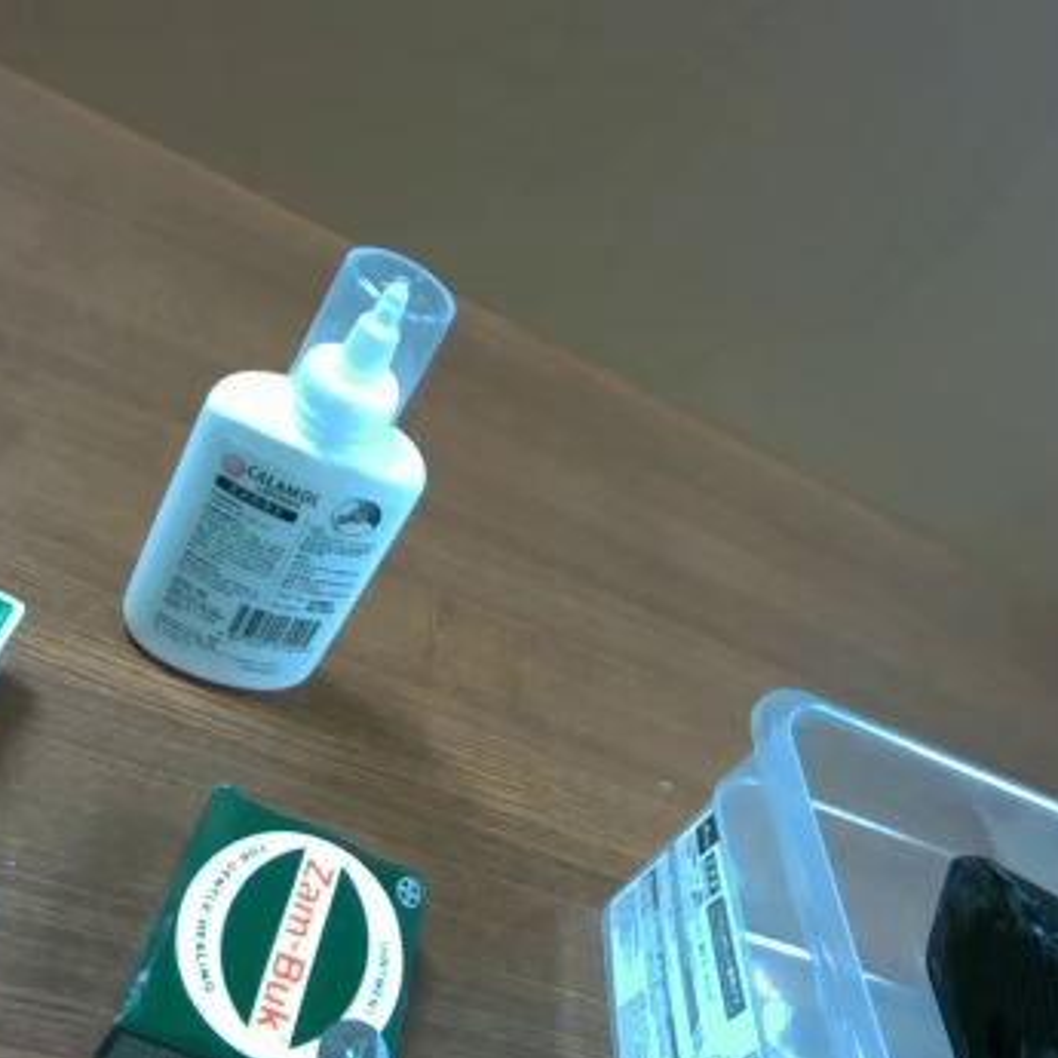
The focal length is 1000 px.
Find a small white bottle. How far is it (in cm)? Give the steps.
Pixel: (295, 486)
Opposite edges: (201, 418), (404, 520)
Size in pixels = √((404 − 201)² + (520 − 418)²) = 227 px
True size ≈ 6.0 cm
Depth = focal length × true size ÷ size in pixels = 1000 × 6.0 ÷ 227 = 26.4 cm
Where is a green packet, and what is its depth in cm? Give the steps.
Pixel: (268, 985)
Opposite edges: (155, 926), (399, 1034)
Size in pixels = √((399 − 155)² + (1034 − 926)²) = 267 px
True size ≈ 6.1 cm
Depth = focal length × true size ÷ size in pixels = 1000 × 6.1 ÷ 267 = 22.8 cm
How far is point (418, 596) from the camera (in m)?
0.39
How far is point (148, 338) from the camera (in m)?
0.42
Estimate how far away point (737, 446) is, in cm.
65.9
